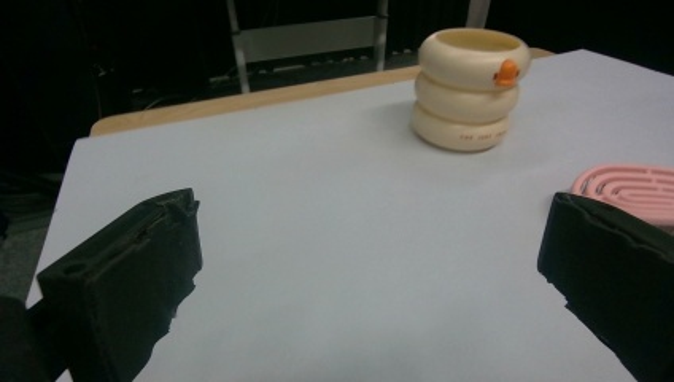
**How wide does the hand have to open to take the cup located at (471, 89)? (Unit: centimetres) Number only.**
9.7

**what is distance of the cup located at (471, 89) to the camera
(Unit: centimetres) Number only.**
31.2

